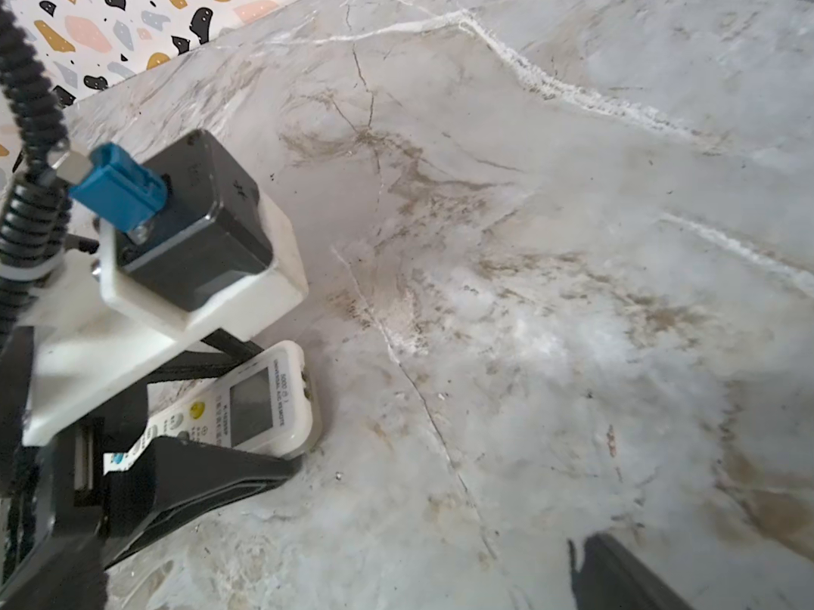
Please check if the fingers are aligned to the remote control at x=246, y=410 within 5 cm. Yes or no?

No

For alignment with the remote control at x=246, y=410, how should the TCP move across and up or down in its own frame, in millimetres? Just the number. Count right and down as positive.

-40, 67

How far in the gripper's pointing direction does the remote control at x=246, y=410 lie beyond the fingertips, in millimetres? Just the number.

116

